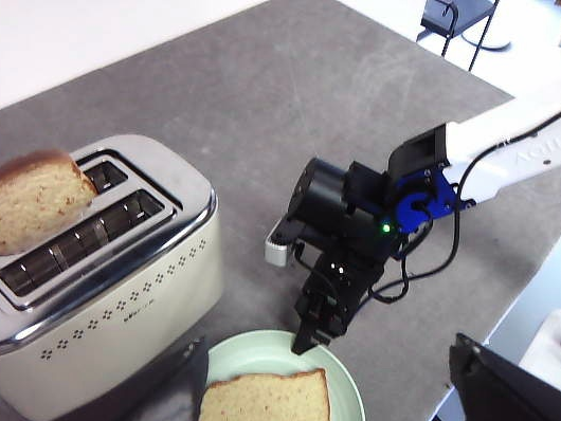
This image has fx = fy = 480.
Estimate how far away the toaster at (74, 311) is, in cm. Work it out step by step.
Actual size: about 26.5 cm
Opposite edges: (4, 398), (193, 166)
Apparent size = sqrt((193 - 4)^2 + (398 - 166)^2) = 299 px
Distance from the camera = focal length * actual size / apparent size = 480 * 26.5 / 299 = 42.5 cm
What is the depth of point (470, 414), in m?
0.118
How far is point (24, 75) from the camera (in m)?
0.761
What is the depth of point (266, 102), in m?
0.851
